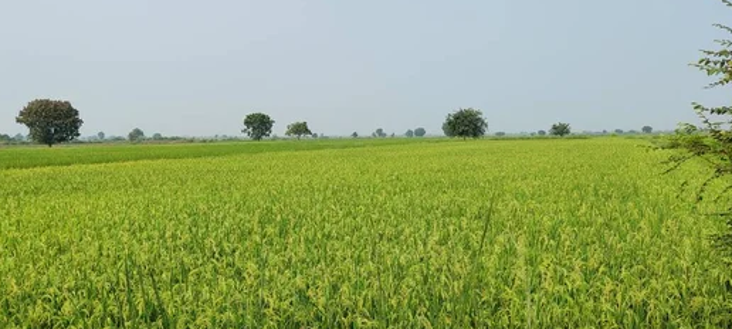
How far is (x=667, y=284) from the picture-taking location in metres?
4.76

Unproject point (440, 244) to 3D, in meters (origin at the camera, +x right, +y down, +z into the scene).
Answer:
(1.01, 1.09, 6.77)

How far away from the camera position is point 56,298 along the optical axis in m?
4.68

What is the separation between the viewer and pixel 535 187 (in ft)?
46.2

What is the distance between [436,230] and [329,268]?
8.34 ft

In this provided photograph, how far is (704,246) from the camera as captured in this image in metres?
6.38

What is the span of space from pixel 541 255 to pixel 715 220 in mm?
4544

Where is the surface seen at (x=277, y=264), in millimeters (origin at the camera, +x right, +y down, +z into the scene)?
(-1030, 1160, 5713)

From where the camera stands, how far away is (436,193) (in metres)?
12.9

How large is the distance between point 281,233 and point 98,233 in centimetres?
301

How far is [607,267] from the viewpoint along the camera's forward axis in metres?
5.66

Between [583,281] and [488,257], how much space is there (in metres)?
1.29

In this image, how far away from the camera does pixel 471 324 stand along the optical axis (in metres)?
4.42

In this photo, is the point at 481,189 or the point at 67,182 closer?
the point at 481,189

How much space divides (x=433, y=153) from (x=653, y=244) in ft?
114

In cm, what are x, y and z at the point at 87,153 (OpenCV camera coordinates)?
(-2700, -103, 4716)

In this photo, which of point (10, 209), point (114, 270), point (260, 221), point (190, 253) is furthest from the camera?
point (10, 209)

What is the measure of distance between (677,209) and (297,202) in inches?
305

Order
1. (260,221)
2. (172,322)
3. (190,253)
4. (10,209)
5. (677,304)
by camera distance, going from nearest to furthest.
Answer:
1. (172,322)
2. (677,304)
3. (190,253)
4. (260,221)
5. (10,209)

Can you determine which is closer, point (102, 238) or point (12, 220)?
point (102, 238)

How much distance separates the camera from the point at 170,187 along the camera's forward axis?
612 inches

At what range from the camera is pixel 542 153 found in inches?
1447
